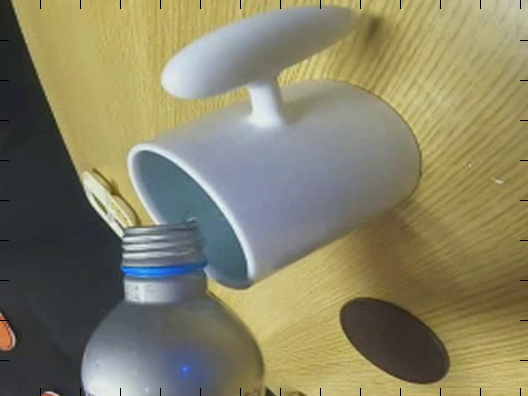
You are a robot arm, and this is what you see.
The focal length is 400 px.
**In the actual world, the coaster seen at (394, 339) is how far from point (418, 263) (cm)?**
7.8 cm

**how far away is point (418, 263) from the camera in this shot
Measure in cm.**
17.9 cm

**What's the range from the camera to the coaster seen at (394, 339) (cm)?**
22.4 cm

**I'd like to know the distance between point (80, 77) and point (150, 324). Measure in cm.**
35.0 cm

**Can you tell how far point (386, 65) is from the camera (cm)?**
13.4 cm

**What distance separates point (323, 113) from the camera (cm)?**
12.9 cm

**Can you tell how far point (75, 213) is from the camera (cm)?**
80.1 cm

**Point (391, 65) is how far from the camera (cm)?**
13.3 cm

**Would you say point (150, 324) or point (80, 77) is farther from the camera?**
Point (80, 77)

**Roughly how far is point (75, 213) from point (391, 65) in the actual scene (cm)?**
81.3 cm

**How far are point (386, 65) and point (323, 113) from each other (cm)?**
3.6 cm

